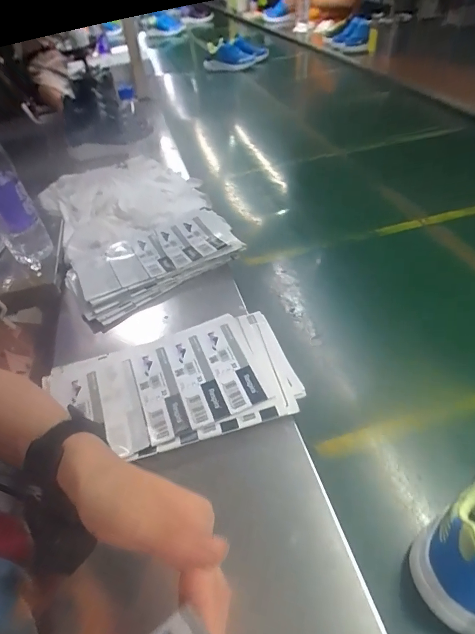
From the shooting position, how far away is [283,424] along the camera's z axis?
401 millimetres

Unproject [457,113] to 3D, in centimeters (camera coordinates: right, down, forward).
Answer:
(55.6, -51.4, 96.6)

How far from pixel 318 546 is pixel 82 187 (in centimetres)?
71.7

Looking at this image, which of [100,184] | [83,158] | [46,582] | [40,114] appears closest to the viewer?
[46,582]

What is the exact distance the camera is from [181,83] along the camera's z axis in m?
2.383

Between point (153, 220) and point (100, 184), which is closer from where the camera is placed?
point (153, 220)

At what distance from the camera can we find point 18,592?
0.291 meters

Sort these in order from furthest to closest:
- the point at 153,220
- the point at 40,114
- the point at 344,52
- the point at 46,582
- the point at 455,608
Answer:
the point at 40,114
the point at 344,52
the point at 153,220
the point at 46,582
the point at 455,608

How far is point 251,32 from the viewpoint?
2.393 metres

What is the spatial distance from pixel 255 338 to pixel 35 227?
0.425 metres

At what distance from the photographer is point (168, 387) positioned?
443 mm

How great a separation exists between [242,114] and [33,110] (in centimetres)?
120.5

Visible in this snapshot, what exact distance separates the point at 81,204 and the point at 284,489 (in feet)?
2.061

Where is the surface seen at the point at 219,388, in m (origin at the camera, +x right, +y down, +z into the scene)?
(-0.020, 0.081, 0.434)

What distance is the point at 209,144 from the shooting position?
241.4 centimetres

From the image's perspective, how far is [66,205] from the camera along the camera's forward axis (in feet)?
2.438

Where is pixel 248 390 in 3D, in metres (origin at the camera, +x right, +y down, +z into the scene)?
(0.012, 0.082, 0.428)

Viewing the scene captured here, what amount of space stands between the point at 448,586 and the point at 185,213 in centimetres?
62.3

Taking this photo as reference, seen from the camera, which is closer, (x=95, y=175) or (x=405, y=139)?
(x=95, y=175)

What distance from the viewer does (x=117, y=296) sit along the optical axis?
0.554 meters

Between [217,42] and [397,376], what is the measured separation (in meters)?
1.603

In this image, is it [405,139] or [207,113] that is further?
[207,113]

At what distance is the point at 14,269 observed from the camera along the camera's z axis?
0.616m
